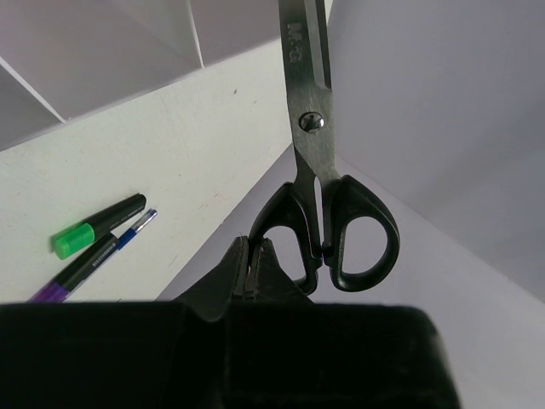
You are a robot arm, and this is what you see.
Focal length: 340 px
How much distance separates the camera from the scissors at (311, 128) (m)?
Around 0.13 metres.
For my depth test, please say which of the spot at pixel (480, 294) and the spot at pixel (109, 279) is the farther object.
That would be the spot at pixel (480, 294).
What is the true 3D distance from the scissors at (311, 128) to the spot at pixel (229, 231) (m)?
It comes to 0.70 metres.
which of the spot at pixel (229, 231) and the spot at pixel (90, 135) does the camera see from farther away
The spot at pixel (229, 231), it's more distant.
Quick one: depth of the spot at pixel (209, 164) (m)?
The depth is 0.49 metres.
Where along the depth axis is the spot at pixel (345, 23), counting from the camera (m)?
The spot at pixel (345, 23) sits about 0.54 metres away.
